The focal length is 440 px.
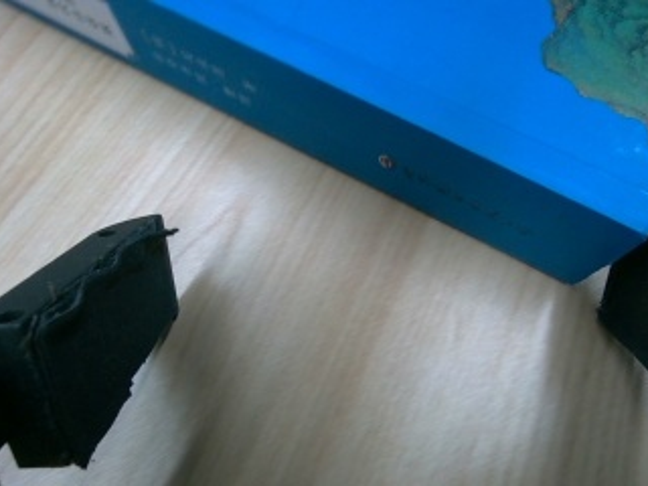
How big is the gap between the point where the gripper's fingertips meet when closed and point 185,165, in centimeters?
5.7

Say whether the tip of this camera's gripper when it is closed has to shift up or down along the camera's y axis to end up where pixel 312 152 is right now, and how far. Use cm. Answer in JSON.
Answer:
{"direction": "up", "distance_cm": 2.4}

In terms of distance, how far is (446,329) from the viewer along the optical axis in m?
0.092

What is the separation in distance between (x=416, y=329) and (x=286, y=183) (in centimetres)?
4.6

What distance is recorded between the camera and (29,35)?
0.132 metres

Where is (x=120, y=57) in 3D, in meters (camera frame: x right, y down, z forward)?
(-0.055, -0.051, 0.124)

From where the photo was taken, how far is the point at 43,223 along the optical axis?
108 mm

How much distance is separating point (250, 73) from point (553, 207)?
0.067m

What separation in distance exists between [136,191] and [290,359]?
5.6 centimetres

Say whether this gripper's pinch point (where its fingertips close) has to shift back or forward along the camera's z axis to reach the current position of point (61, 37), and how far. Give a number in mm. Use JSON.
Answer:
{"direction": "forward", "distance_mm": 20}

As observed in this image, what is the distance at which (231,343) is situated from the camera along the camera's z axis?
0.095 metres

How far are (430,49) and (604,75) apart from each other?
0.111ft

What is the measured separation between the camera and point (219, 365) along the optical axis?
0.093 m

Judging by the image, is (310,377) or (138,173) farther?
(138,173)

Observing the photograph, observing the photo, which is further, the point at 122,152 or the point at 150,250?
the point at 122,152

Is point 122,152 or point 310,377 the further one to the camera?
point 122,152

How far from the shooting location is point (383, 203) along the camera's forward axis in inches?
4.11

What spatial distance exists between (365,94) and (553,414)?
73mm

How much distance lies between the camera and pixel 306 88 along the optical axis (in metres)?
0.088

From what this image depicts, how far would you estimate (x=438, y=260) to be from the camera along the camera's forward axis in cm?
9.8

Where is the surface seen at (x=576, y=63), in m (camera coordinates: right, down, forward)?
(0.049, -0.035, 0.081)

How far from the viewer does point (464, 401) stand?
0.086 m

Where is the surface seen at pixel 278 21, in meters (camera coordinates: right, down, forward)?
(-0.009, -0.044, 0.088)

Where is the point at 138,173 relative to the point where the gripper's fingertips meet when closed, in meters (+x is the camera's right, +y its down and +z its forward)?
(-0.064, -0.019, 0.001)
